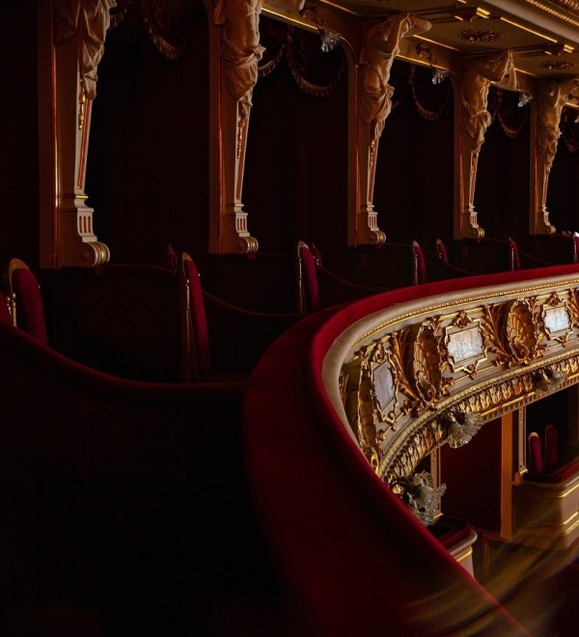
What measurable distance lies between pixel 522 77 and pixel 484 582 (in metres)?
5.51

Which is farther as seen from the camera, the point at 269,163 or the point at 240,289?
the point at 269,163

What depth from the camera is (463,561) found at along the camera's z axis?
496 centimetres

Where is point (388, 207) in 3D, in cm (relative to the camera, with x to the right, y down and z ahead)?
(90, -101, 798)

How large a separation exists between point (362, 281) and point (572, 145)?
588 centimetres

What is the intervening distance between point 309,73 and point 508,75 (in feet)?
9.84

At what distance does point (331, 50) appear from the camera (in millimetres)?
6594

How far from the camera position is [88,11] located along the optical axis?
13.3 ft

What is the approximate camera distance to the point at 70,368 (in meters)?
1.21

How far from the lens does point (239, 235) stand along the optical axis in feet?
17.4

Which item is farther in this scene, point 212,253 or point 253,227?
point 253,227

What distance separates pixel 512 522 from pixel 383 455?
17.2 ft

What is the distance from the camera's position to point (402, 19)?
6.62 meters

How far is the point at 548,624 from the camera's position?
89 cm

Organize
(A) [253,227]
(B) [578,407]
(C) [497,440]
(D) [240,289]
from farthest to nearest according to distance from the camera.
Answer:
(B) [578,407]
(C) [497,440]
(A) [253,227]
(D) [240,289]

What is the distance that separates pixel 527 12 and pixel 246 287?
372 centimetres

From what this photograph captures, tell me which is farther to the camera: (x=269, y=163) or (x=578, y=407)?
(x=578, y=407)

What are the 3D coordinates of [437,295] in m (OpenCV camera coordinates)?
(0.59, -0.09, 3.48)

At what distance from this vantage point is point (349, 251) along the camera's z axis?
272 inches

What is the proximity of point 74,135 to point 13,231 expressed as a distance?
53cm

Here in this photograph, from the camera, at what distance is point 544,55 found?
28.0ft

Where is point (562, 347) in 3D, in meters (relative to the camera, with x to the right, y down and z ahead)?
(1.68, 0.18, 5.42)

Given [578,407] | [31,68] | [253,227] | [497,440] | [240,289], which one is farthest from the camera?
[578,407]
